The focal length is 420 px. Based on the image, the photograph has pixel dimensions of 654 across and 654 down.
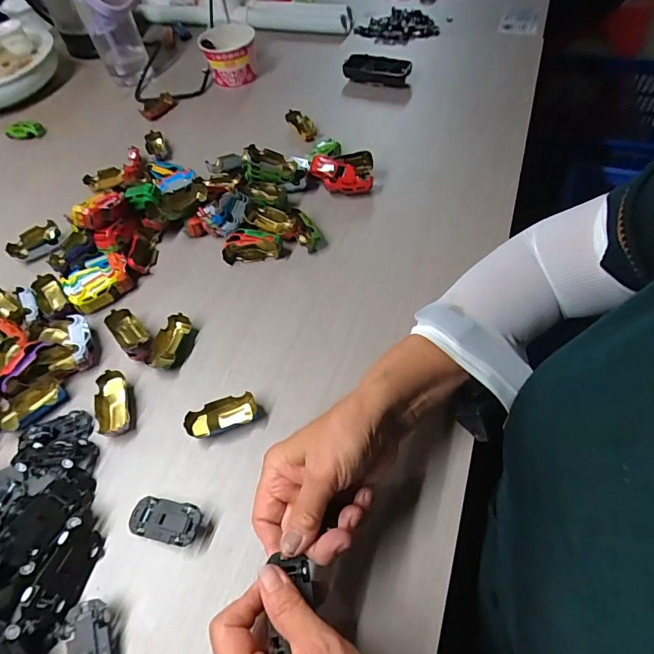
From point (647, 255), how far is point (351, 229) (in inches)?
12.72

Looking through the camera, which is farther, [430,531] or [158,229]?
[158,229]

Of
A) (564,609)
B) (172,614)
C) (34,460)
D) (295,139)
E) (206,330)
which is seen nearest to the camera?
(564,609)

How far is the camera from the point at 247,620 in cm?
25.5

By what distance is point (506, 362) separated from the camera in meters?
0.341

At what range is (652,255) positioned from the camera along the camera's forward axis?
0.832ft

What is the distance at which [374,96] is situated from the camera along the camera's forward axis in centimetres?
63.4

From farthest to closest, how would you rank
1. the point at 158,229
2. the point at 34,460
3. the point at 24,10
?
the point at 24,10 > the point at 158,229 > the point at 34,460

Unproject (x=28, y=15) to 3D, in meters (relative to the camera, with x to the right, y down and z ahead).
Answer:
(-0.607, -0.633, 0.860)

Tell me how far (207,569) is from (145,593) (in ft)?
0.160

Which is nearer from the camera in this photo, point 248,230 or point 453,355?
point 453,355

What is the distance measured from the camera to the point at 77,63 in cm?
82.7

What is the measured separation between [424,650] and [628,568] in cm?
17.5

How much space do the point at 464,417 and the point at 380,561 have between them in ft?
0.430

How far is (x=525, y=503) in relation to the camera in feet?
0.781

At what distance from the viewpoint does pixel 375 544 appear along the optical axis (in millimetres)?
337

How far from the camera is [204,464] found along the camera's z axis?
0.377 m

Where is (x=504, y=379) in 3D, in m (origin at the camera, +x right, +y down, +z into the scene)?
(0.140, 0.042, 0.335)

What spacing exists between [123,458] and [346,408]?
228 millimetres

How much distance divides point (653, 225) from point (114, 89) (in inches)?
32.20

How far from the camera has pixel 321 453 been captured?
282 millimetres

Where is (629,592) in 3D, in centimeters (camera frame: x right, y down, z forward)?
(12.5, 11.0, 17.5)

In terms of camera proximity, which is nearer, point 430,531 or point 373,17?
point 430,531
